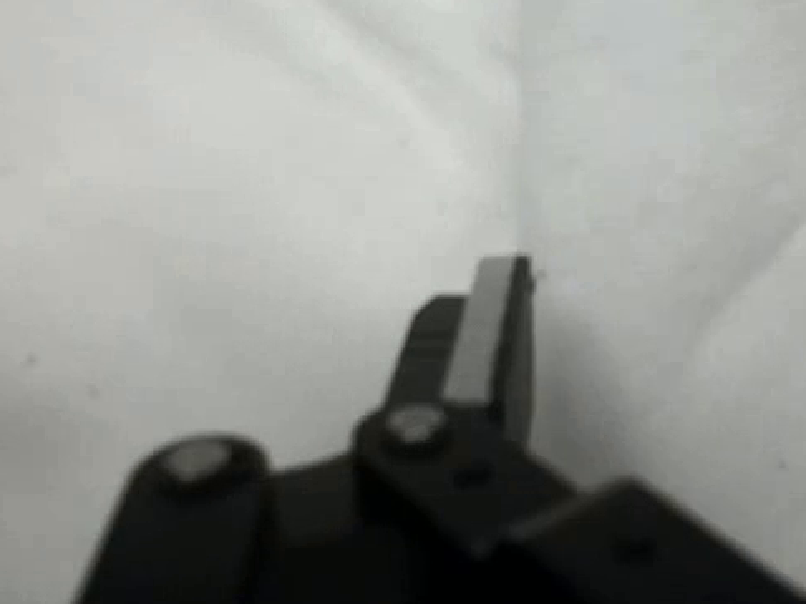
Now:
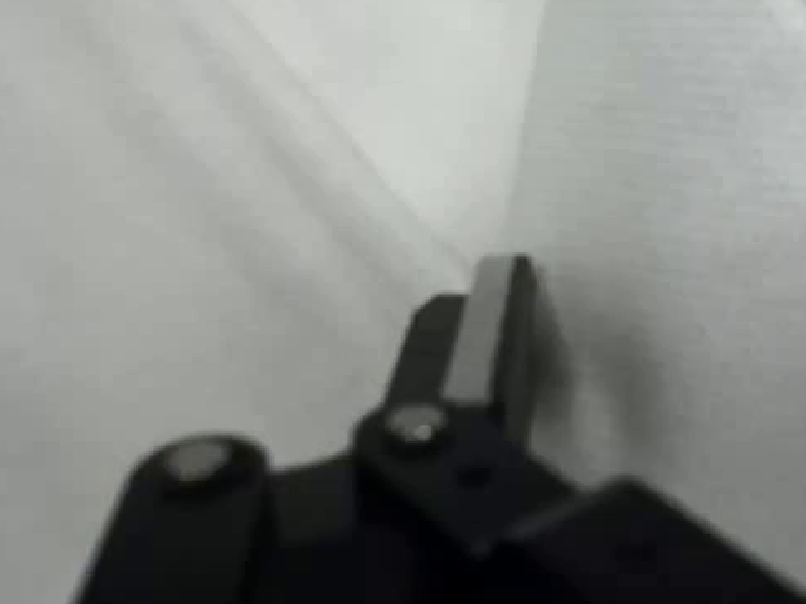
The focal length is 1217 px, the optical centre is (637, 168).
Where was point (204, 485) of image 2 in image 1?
on the gripper
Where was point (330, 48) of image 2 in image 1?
out of view
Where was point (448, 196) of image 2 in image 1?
out of view
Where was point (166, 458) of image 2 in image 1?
on the gripper
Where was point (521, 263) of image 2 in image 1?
on the gripper
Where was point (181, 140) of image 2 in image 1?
out of view
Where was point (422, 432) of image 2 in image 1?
on the gripper
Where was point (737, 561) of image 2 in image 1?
on the gripper
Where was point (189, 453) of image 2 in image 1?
on the gripper
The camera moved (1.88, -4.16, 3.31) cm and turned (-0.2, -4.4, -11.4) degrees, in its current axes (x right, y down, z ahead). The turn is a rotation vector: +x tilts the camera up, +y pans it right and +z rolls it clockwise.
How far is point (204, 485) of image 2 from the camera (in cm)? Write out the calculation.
Same point in image 1: it moves with the camera, so can't triangulate
Depth by eye ≈ 10.2 cm
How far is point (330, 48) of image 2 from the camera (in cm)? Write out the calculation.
Same point in image 1: out of view, so can't triangulate
Depth by eye ≈ 18.7 cm
